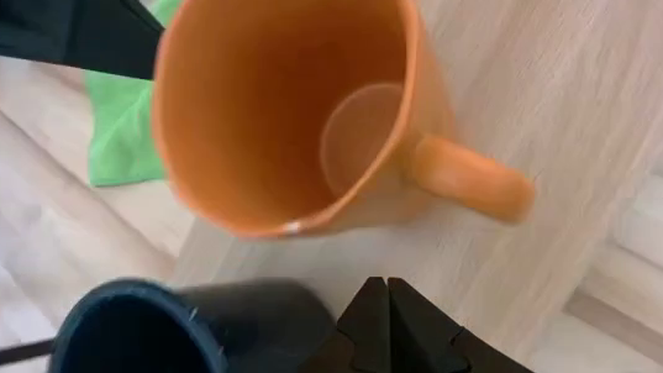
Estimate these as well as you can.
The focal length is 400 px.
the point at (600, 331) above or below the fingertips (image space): Below.
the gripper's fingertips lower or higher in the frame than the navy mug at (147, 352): Higher.
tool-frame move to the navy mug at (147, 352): Left: 102 mm, then down: 58 mm, then forward: 49 mm.
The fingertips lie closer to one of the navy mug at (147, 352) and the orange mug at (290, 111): the orange mug.
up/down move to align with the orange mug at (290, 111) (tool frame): Up: 41 mm.
